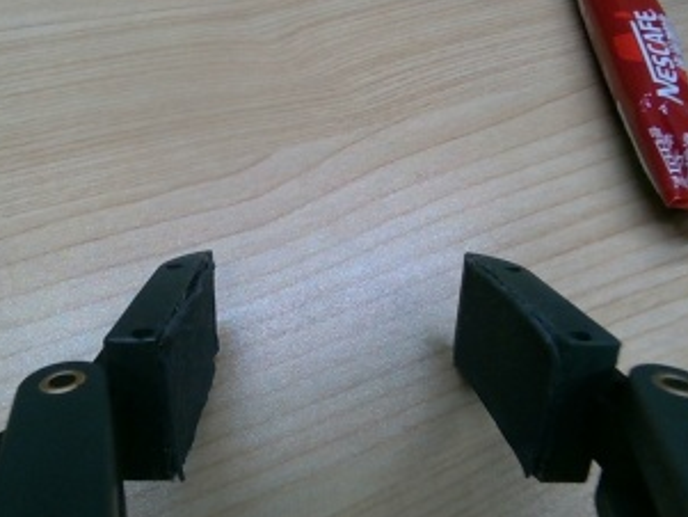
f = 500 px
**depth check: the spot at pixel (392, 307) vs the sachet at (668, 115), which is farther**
the sachet at (668, 115)

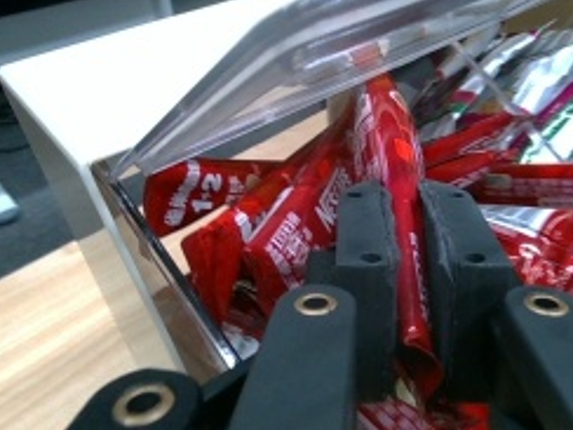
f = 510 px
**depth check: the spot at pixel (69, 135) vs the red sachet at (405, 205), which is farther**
the spot at pixel (69, 135)

